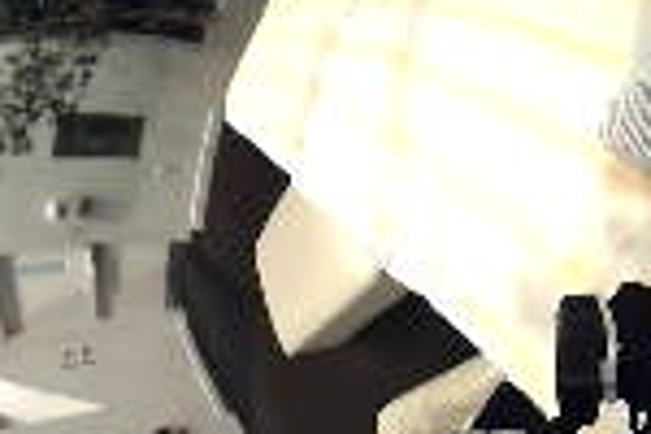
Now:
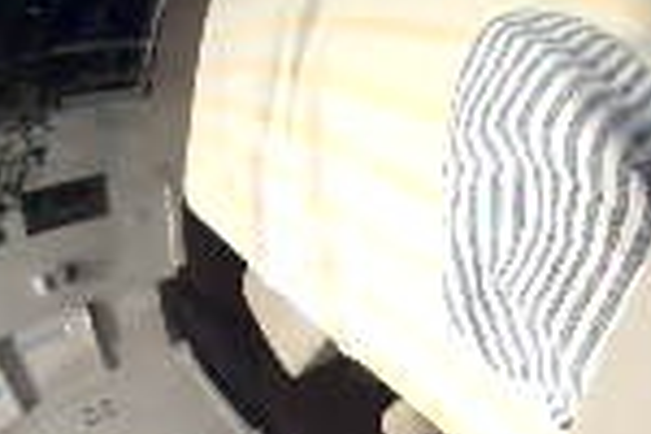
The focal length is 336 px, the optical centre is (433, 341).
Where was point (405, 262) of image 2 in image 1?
[526, 124]
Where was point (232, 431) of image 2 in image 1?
[206, 410]
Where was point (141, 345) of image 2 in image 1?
[136, 300]
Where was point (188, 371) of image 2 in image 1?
[177, 337]
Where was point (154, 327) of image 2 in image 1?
[153, 286]
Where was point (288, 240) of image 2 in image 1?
[345, 122]
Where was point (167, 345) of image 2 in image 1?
[162, 306]
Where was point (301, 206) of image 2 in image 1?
[378, 76]
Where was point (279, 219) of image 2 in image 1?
[341, 98]
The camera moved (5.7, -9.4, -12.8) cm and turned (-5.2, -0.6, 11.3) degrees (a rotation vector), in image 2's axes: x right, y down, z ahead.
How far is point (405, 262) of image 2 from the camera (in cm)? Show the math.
Match in image 1: (526, 124)
Lens distortion: too large to triangulate
Depth by eye ≈ 30.2 cm
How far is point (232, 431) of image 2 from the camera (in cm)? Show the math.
Match in image 1: (206, 410)
Lens distortion: too large to triangulate
Depth by eye ≈ 248.6 cm
